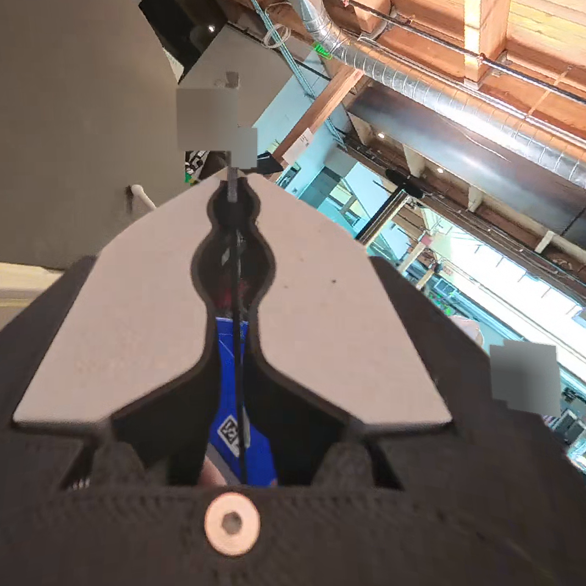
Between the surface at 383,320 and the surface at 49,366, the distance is 2 inches.
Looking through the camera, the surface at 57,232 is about 10 inches away.
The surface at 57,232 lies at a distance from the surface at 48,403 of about 9 inches.
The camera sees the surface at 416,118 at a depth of 185 inches.
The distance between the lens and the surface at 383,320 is 3 inches.
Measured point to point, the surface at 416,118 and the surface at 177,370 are 204 inches apart.
